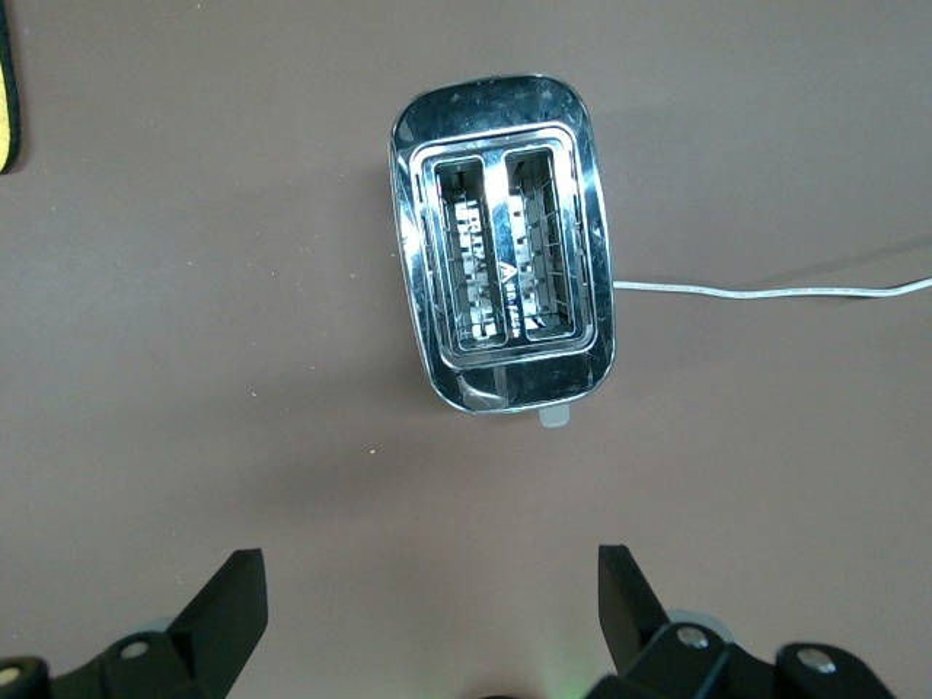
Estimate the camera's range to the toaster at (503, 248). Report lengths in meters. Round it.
0.42 meters.
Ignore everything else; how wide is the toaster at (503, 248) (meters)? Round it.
0.15 meters.
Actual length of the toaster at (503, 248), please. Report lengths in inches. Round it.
10 inches.
